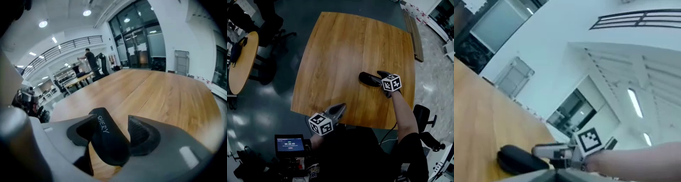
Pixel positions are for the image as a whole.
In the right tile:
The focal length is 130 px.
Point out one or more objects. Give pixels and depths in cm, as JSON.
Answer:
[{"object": "case", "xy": [520, 161], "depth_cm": 28.4}]

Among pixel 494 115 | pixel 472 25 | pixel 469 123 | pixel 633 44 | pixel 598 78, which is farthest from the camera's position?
pixel 598 78

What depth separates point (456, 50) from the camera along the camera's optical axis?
7.567 feet

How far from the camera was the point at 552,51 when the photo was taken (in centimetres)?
325.9

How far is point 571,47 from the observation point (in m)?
3.428

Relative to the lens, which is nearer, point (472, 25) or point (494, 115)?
point (494, 115)

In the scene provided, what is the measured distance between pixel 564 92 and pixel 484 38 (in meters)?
2.502

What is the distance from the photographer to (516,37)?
9.350 ft

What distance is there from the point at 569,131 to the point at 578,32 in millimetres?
3182

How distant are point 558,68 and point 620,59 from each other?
1514 millimetres

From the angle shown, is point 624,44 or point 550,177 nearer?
point 550,177

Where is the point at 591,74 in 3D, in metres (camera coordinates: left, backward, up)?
(-0.700, -3.920, 0.494)

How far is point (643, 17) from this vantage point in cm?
224.9

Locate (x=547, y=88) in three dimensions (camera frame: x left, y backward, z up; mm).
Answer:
(527, -3460, 74)

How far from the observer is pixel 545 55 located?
10.542ft

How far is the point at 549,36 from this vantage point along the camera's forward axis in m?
3.132

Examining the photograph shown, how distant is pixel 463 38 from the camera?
2502 millimetres

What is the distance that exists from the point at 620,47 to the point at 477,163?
2397mm
